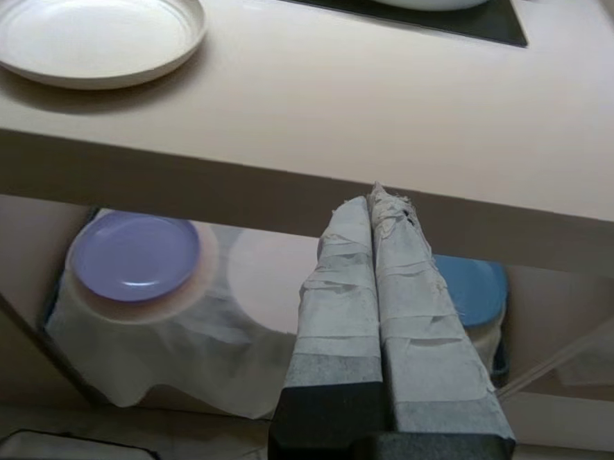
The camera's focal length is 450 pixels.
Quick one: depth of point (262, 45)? That's 46.1 centimeters.
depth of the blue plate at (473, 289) Around 79.4 centimeters.
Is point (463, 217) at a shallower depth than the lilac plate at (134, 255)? yes
